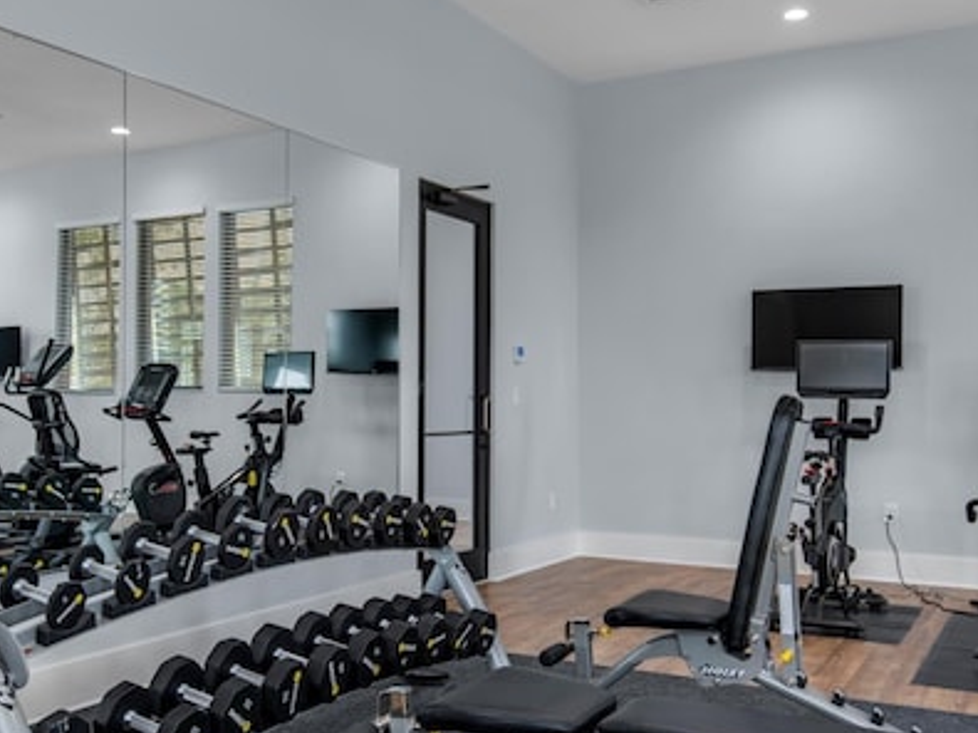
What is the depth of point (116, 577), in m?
2.648
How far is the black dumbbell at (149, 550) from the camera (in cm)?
279.5
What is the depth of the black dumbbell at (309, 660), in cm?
282.0
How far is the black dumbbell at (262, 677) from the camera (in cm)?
267.8
